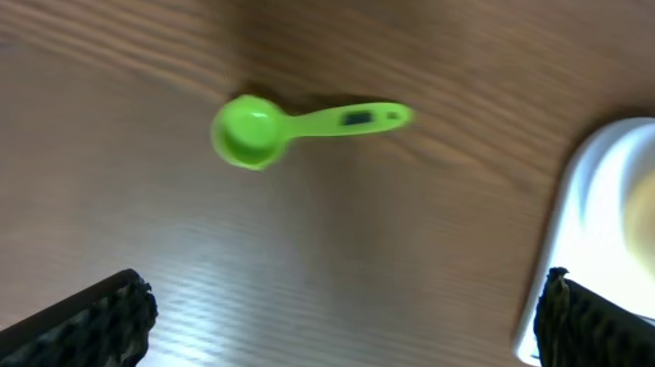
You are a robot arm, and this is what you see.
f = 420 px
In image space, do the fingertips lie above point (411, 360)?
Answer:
Yes
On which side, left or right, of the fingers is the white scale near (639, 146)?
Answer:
Right
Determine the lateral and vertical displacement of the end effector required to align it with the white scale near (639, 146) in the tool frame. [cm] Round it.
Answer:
22 centimetres to the right, 6 centimetres down
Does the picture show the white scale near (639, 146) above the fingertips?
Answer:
Yes
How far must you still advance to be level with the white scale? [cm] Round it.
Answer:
21 centimetres
